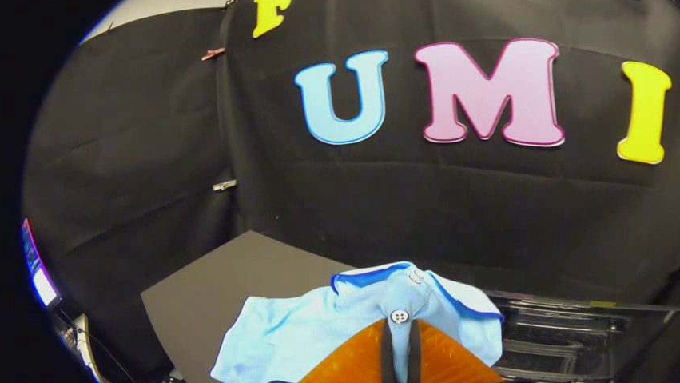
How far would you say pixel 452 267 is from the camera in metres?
0.76

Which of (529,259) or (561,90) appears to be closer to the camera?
(561,90)

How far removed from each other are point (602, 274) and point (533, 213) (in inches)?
15.49

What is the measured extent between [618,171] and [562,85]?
1.003 feet

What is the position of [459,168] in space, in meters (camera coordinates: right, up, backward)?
(0.316, 0.075, -0.633)

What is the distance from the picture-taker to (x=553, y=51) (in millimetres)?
365

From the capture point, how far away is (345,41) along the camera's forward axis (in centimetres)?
66.6

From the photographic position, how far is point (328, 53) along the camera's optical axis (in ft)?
2.34

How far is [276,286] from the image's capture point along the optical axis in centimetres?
40.0

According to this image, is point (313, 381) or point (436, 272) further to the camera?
point (436, 272)

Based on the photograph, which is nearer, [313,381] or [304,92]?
[313,381]

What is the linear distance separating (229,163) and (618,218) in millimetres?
1531

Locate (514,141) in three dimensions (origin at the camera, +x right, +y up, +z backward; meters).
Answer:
(0.422, 0.152, -0.523)

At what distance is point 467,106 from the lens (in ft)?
1.84

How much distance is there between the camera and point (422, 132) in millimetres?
656

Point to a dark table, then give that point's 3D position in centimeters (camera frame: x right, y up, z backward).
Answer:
(207,297), at (-26.4, -21.2, -39.3)

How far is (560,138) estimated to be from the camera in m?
0.44

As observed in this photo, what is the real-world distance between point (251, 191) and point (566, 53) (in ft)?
4.28
